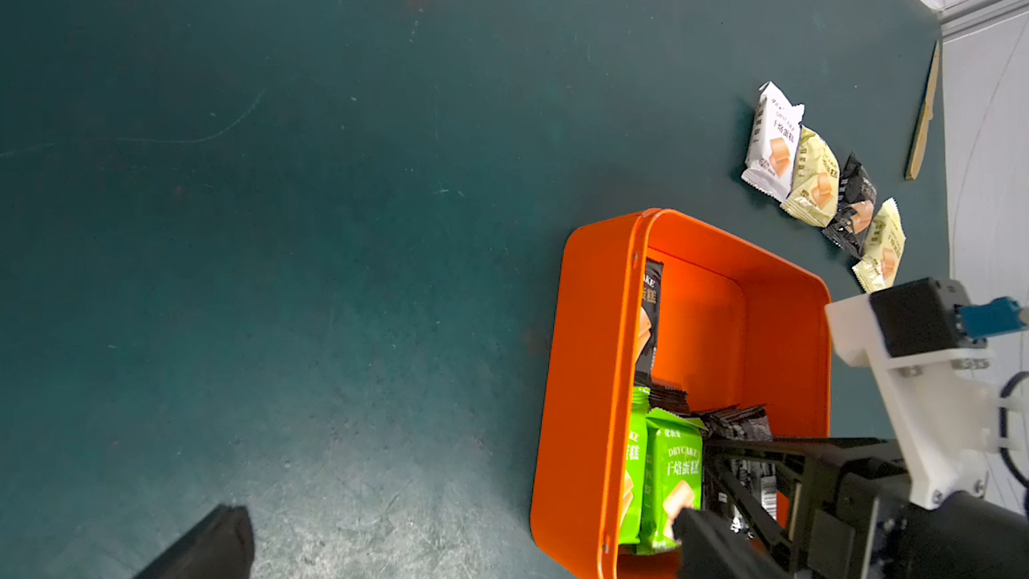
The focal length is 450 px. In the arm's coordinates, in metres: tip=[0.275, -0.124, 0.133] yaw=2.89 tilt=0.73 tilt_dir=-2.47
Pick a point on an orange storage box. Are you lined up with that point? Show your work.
Orange storage box: at (744, 341)
Where the gripper would land if lowered straight down: (338, 430)
Offset right in the picture ≈ 0.290 m
Offset up in the picture ≈ 0.033 m
Picture right, in the arm's axes = (cos(yaw), sin(yaw)) = (cos(2.89), sin(2.89)) = (-0.969, 0.249)
Picture up, in the arm's axes = (-sin(yaw), cos(yaw)) = (-0.249, -0.969)
Move = offset right × picture right + offset up × picture up = 0.290 × (-0.969, 0.249) + 0.033 × (-0.249, -0.969) = (-0.289, 0.040) m
Target = tip + move = (0.275, -0.124) + (-0.289, 0.040) = (-0.014, -0.084) m
Length of the move = √((-0.289)² + 0.040²) = 0.292 m
Lined up (within 0.02 m)? 0.292 ≥ 0.02, so no
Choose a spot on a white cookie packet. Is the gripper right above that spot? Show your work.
White cookie packet: at (775, 132)
Where the gripper would land if lowered straight down: (338, 430)
Offset right in the picture ≈ 0.337 m
Offset up in the picture ≈ 0.188 m
Picture right, in the arm's axes = (cos(yaw), sin(yaw)) = (cos(2.89), sin(2.89)) = (-0.969, 0.249)
Picture up, in the arm's axes = (-sin(yaw), cos(yaw)) = (-0.249, -0.969)
Move = offset right × picture right + offset up × picture up = 0.337 × (-0.969, 0.249) + 0.188 × (-0.249, -0.969) = (-0.373, -0.098) m
Target = tip + move = (0.275, -0.124) + (-0.373, -0.098) = (-0.098, -0.222) m
Length of the move = √((-0.373)² + (-0.098)²) = 0.386 m
Lined up (within 0.02 m)? 0.386 ≥ 0.02, so no
